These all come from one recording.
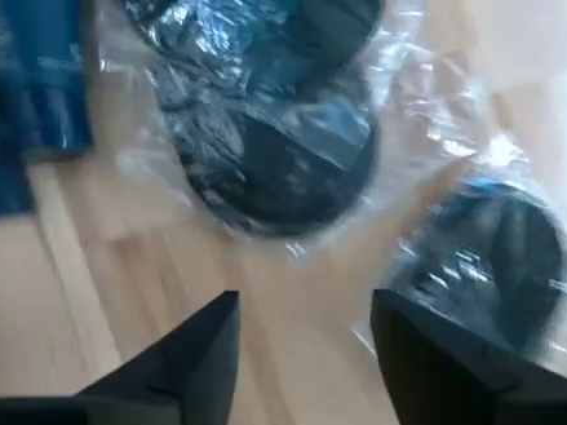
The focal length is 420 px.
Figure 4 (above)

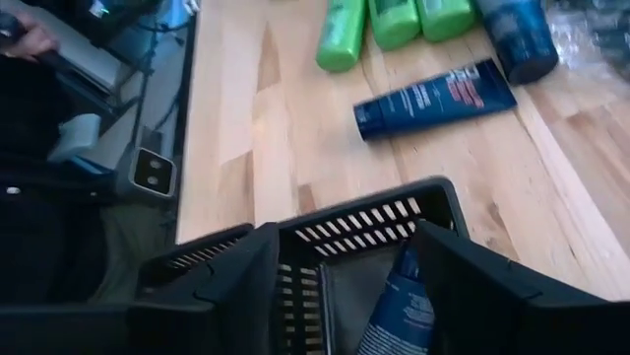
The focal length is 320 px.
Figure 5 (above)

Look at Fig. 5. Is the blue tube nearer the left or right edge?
Right.
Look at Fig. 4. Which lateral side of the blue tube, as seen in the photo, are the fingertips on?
Right.
